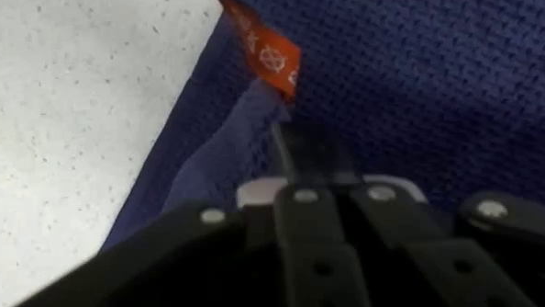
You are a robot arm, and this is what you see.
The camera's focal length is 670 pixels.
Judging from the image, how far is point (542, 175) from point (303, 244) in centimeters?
19.2
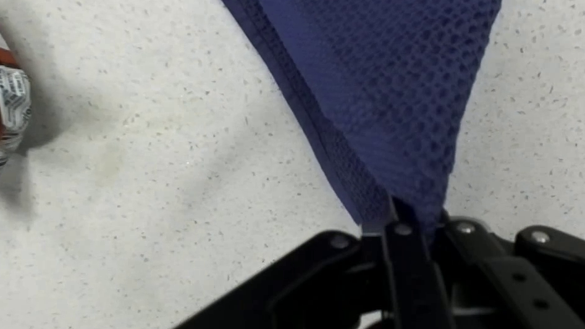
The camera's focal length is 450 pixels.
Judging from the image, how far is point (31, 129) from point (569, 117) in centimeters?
33.4
